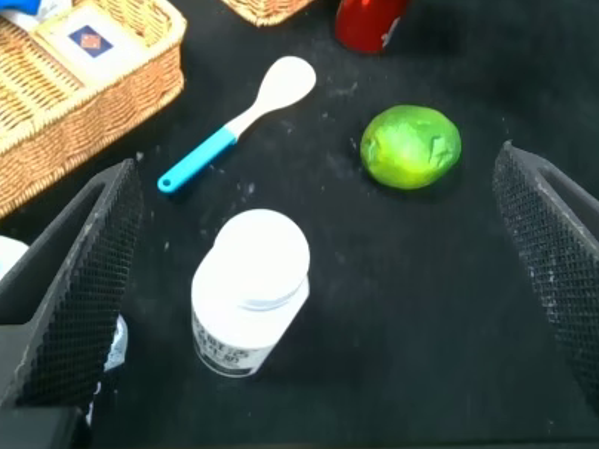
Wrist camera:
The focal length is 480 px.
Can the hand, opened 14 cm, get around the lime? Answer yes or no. yes
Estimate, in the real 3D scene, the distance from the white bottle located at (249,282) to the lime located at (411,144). about 20.9 cm
